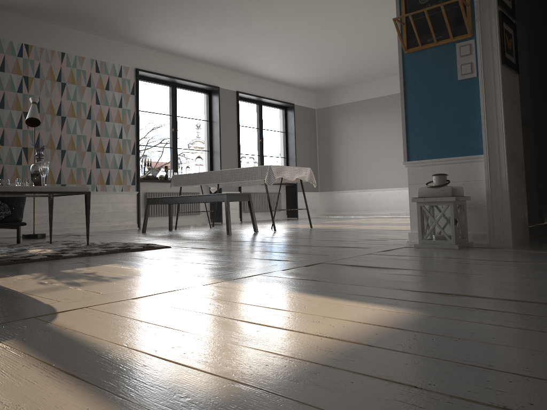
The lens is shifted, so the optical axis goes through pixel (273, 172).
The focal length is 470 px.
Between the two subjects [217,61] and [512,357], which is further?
[217,61]

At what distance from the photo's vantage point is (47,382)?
0.84 m

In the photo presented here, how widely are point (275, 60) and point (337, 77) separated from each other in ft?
6.12

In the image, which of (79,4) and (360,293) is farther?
(79,4)

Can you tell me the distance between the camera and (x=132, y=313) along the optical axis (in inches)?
54.2

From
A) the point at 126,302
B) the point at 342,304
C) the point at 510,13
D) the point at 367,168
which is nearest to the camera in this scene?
the point at 342,304

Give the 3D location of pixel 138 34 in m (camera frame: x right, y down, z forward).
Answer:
(-2.08, -2.13, 7.30)

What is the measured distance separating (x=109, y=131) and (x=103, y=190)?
929mm

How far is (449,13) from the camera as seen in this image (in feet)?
10.9

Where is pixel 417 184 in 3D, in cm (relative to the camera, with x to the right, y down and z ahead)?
(105, 9, 343)

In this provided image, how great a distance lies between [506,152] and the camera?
302 centimetres

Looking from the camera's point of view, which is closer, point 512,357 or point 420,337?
point 512,357

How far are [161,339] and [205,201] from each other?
437cm

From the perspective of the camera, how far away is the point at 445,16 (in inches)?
126

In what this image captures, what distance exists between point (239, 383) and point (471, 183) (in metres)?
2.76

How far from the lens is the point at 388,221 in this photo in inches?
297

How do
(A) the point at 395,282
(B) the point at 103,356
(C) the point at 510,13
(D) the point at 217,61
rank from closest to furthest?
1. (B) the point at 103,356
2. (A) the point at 395,282
3. (C) the point at 510,13
4. (D) the point at 217,61

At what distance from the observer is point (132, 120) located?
766 centimetres

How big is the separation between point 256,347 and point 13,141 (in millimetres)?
6334

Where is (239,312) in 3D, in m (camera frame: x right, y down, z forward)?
(-0.10, 0.40, 1.35)

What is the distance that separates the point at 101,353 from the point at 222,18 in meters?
6.34

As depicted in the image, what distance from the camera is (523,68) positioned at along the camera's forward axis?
5.30 metres

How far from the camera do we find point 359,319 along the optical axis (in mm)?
1222
